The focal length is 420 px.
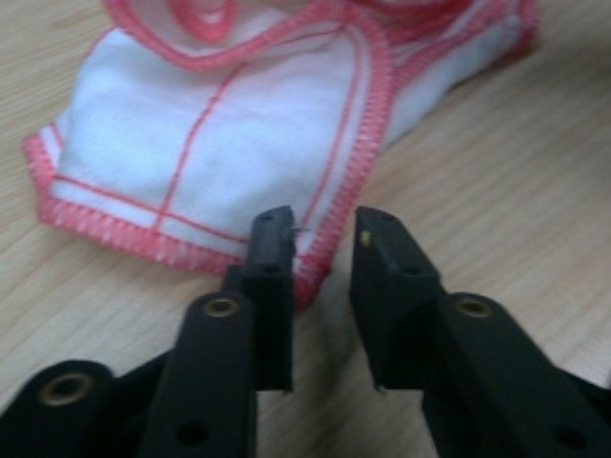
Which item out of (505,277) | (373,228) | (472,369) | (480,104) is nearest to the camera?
(472,369)

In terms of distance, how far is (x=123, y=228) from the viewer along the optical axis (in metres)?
0.095

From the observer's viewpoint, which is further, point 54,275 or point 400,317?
point 54,275

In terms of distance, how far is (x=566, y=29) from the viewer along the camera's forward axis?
0.520 ft

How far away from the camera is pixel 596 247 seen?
11.4 cm

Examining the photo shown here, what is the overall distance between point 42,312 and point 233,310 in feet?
0.247

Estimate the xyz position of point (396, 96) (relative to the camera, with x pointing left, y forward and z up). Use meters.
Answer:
(-0.027, 0.125, 0.040)

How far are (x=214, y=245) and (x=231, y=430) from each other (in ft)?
0.196

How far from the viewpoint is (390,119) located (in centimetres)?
12.4

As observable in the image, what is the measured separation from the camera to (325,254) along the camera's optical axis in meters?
0.110

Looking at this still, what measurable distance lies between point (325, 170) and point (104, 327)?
0.236 ft

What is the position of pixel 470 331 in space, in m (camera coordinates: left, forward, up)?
(-0.025, 0.063, -0.015)

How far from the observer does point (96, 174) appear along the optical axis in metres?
0.096

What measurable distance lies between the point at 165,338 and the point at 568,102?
0.146 metres

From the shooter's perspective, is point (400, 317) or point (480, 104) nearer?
point (400, 317)

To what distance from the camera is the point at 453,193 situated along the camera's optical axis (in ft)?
0.407

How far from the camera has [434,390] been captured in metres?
0.071
